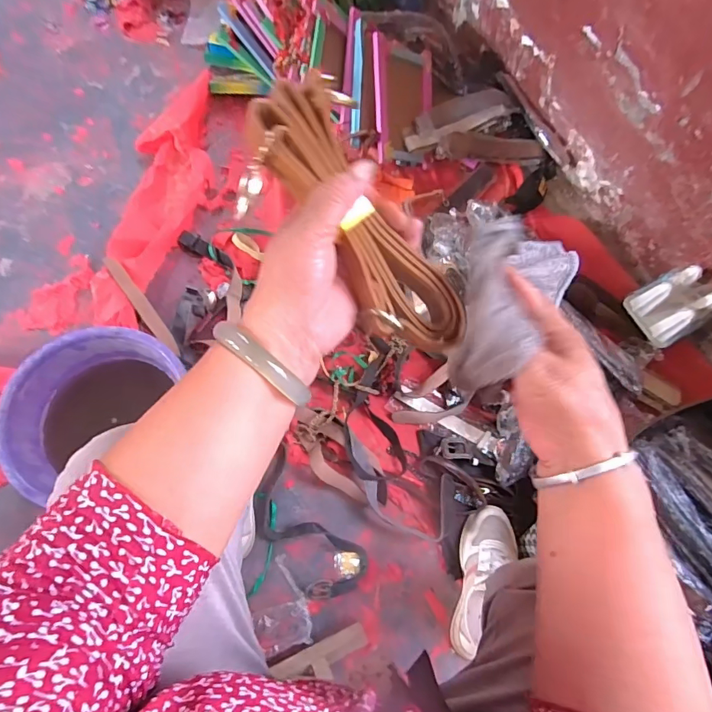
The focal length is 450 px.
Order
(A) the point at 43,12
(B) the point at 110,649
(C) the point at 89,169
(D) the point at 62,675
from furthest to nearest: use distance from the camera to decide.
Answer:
1. (A) the point at 43,12
2. (C) the point at 89,169
3. (B) the point at 110,649
4. (D) the point at 62,675

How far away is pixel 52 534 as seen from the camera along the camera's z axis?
23.6 centimetres

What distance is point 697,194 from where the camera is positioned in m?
0.83

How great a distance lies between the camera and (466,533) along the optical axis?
0.75m

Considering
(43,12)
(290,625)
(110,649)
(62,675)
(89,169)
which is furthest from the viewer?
(43,12)

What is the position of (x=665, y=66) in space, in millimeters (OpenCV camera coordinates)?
(526, -482, 801)

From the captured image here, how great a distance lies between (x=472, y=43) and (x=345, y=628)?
133.0 cm

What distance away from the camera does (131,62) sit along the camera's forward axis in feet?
3.62

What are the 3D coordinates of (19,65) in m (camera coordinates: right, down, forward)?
(-0.767, -0.650, 1.109)

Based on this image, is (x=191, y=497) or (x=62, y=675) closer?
(x=62, y=675)

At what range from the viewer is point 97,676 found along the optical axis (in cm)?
20.4

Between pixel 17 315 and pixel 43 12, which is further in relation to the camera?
pixel 43 12

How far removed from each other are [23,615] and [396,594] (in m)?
0.64

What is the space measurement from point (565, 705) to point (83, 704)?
0.865ft

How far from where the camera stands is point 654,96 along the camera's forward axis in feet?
2.74

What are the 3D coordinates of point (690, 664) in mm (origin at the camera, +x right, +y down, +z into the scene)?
(199, 184, 243)

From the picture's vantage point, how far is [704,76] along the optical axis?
2.480 ft

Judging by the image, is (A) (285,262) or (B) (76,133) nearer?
(A) (285,262)

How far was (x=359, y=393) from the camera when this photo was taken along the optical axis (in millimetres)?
798

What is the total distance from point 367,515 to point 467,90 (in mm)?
981

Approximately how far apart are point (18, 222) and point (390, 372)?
0.80 metres

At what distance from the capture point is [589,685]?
241 millimetres

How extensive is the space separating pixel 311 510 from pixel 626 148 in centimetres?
93.3
